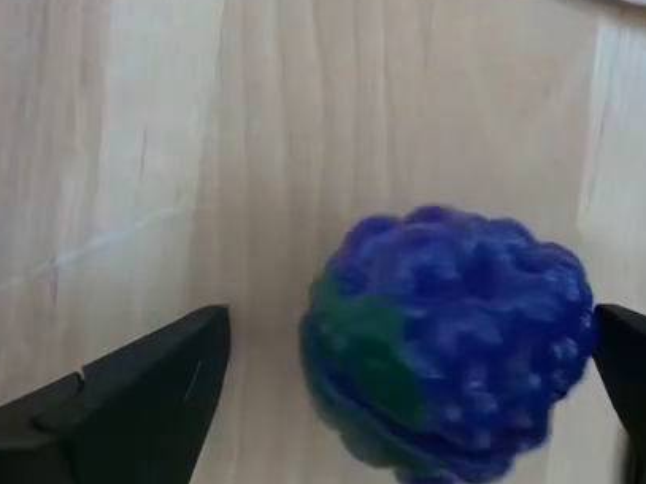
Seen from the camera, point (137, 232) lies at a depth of 0.107 metres.
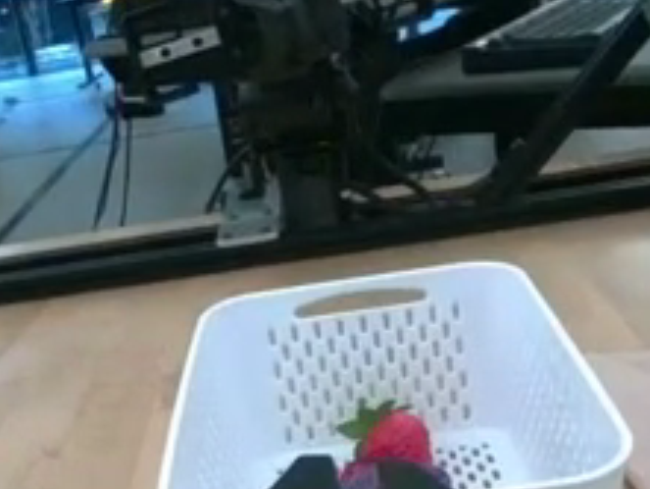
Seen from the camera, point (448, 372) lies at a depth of 0.445 metres.
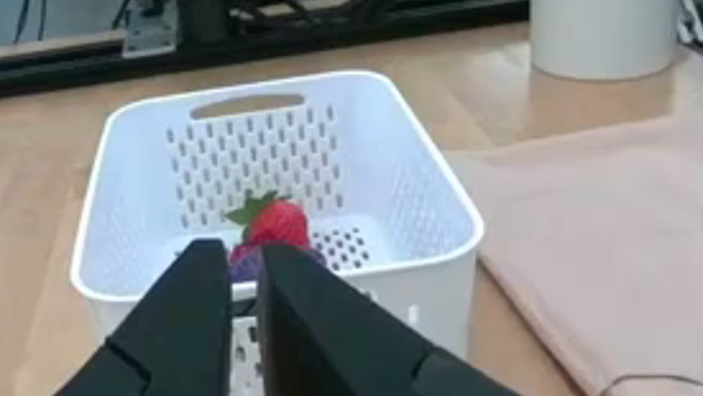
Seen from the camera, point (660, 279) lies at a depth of 0.400 metres.
